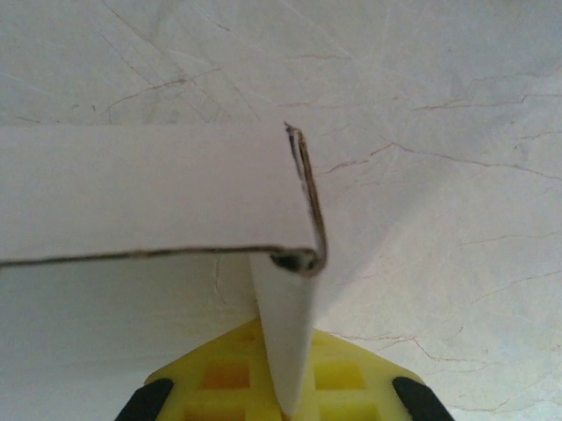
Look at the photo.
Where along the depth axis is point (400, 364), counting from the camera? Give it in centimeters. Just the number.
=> 15.5
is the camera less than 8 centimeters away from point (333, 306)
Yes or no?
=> No.
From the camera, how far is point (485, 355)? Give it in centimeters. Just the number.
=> 16.2
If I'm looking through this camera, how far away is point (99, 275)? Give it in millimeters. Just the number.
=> 127
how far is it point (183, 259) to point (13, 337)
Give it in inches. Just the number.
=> 2.7
